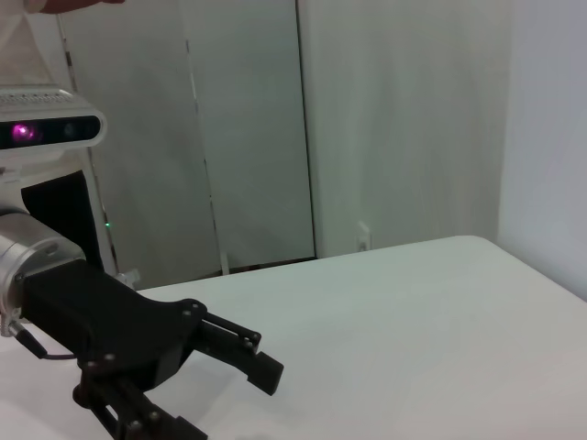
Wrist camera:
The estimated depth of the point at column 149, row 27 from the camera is 1.43 meters.
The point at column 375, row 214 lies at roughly 1.22 meters from the camera.
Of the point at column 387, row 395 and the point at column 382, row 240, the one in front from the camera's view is the point at column 387, row 395.
